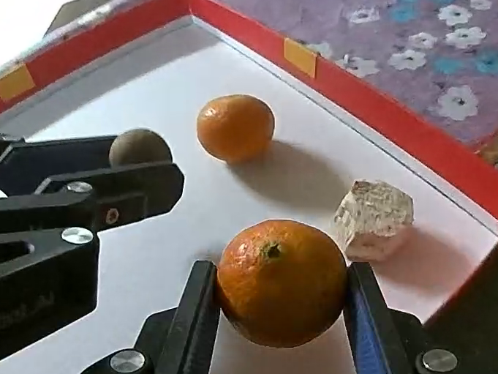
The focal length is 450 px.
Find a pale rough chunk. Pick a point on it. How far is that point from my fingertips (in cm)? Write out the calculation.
Where the fingertips would meet: pixel (277, 286), depth ≈ 12.9 cm
Pale rough chunk: pixel (376, 214), depth ≈ 15.5 cm
Ahead = object depth − fingertip depth = 15.5 − 12.9 = 2.6 cm
Right of the fingertips ≈ 3.5 cm
Down from the fingertips ≈ -1.8 cm
Total distance = √(ahead² + right² + down²) = √(2.6² + 3.5² + (-1.8)²) = 4.7 cm
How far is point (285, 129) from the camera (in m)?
0.216
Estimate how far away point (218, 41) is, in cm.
28.1
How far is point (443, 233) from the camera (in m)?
0.165
